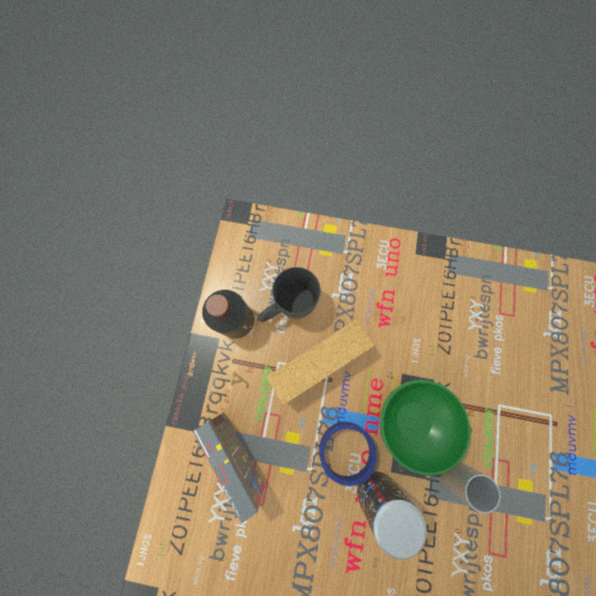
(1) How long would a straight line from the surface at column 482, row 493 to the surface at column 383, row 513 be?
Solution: ~18.5cm
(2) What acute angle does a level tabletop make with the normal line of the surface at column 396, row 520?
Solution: ~90 deg
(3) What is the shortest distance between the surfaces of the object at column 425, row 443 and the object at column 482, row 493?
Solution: ~0.9cm
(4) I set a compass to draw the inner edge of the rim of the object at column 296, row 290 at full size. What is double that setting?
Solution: ~7.4cm
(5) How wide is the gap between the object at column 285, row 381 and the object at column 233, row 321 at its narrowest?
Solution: ~8.3cm
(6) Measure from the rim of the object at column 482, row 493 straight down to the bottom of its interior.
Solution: ~7.4cm
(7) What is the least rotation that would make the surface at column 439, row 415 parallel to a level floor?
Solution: ~32 deg
